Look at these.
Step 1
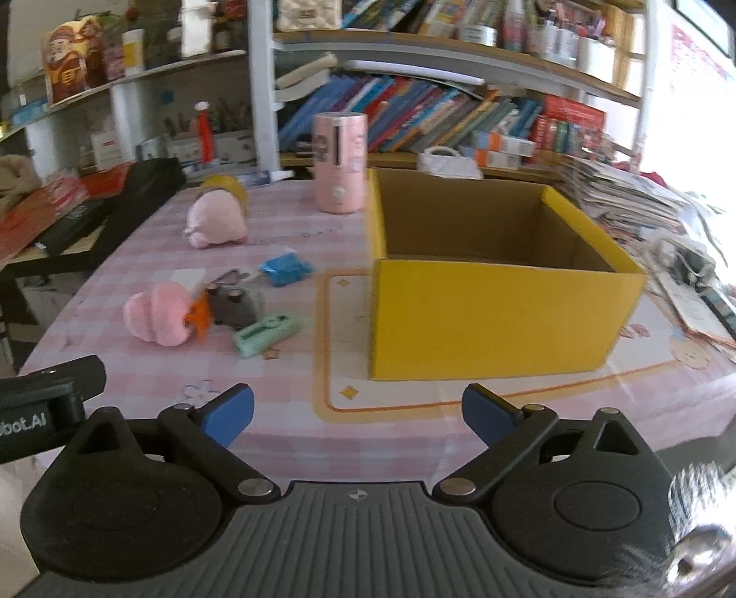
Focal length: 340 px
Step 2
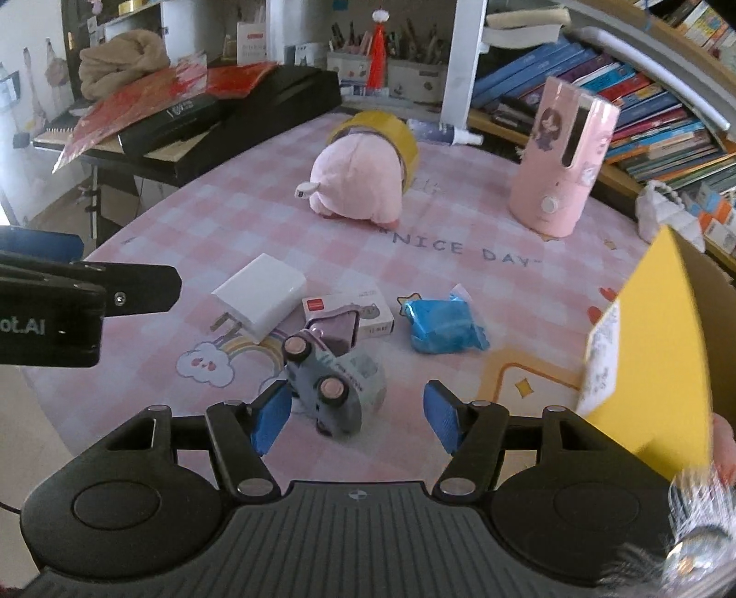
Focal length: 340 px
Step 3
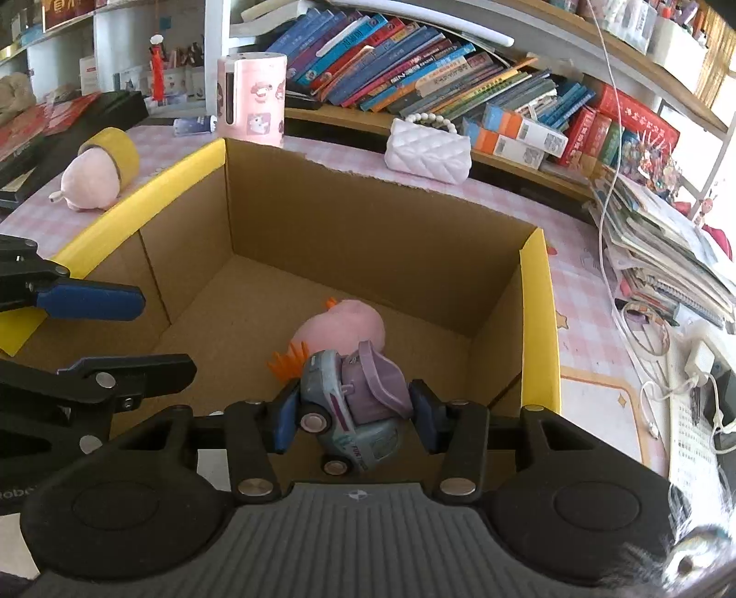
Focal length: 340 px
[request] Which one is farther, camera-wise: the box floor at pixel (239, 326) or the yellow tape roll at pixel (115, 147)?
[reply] the yellow tape roll
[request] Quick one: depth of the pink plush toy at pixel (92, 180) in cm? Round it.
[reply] 30 centimeters
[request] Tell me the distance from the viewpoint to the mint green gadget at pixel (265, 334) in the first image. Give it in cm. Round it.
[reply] 31 centimeters
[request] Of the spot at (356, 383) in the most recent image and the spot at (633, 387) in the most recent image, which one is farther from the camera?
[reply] the spot at (633, 387) in the most recent image
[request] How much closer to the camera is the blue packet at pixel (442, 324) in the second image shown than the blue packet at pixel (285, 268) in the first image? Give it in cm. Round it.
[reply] 18 centimeters
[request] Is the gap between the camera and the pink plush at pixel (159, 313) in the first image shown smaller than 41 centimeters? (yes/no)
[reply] yes
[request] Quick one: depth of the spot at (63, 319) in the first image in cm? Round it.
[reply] 33 centimeters
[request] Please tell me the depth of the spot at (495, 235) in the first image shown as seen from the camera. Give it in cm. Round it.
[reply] 42 centimeters
